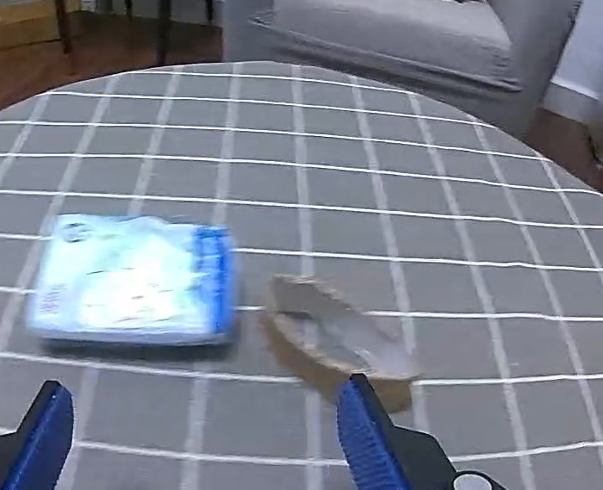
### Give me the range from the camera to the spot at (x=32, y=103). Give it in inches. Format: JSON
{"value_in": 11.8}

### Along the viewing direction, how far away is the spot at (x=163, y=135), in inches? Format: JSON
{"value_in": 11.3}

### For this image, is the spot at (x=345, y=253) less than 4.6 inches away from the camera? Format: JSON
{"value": false}

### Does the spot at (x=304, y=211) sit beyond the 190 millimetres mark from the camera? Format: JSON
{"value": true}

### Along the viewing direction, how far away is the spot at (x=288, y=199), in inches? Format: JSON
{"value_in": 10.3}

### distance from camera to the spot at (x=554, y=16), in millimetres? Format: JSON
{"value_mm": 823}

